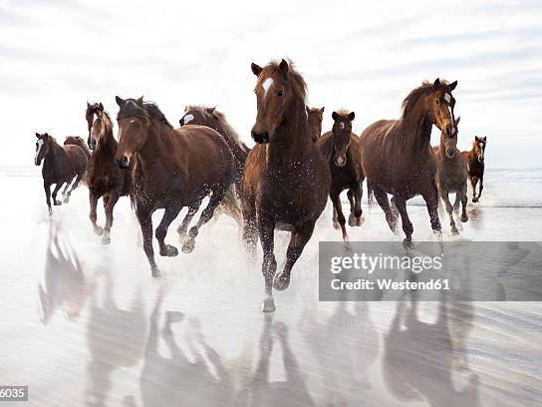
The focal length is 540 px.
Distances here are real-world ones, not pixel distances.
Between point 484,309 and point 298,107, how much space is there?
265 cm

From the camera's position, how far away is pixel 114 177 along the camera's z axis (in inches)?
367

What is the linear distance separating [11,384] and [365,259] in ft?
18.0

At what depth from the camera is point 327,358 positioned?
13.2ft

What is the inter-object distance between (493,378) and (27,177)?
2400 inches

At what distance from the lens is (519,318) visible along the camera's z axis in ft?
16.4

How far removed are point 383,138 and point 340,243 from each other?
1.91 metres

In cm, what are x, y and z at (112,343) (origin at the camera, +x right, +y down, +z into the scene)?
(-126, 111, 430)

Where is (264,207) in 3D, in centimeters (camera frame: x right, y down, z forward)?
(-6, 4, 530)

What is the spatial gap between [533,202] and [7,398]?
815 inches

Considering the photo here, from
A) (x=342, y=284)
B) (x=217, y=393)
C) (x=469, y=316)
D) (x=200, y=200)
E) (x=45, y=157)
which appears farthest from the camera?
(x=45, y=157)

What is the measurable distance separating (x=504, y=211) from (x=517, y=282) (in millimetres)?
9824

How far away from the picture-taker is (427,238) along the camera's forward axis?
10.2m

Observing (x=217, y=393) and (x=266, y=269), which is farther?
(x=266, y=269)

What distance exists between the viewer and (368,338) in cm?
450

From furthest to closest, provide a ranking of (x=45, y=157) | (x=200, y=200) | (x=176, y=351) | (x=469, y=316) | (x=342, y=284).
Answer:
(x=45, y=157) > (x=200, y=200) > (x=342, y=284) > (x=469, y=316) > (x=176, y=351)

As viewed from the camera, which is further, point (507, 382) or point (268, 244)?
point (268, 244)

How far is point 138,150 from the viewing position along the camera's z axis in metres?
6.62

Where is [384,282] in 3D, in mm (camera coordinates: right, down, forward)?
(1357, 950, 6553)

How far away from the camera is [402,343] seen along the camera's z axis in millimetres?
4350

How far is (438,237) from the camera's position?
26.3 ft

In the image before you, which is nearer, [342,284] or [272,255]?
[272,255]

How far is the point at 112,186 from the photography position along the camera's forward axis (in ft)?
30.7
